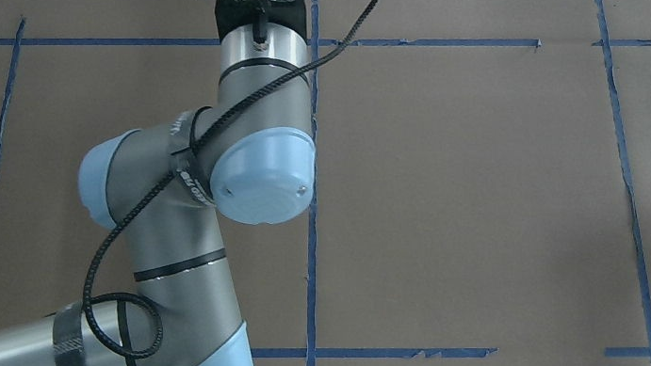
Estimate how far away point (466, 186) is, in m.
0.827
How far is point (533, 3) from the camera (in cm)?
92.4
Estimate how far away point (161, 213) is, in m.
0.510
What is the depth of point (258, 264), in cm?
79.1
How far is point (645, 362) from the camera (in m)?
0.757
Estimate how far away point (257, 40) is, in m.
0.521
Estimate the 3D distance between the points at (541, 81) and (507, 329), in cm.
32.8
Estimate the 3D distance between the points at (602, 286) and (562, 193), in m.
0.119
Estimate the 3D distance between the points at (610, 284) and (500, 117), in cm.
24.2
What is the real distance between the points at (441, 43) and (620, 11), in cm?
25.7
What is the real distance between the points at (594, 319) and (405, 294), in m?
0.222
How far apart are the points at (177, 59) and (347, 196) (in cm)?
29.5
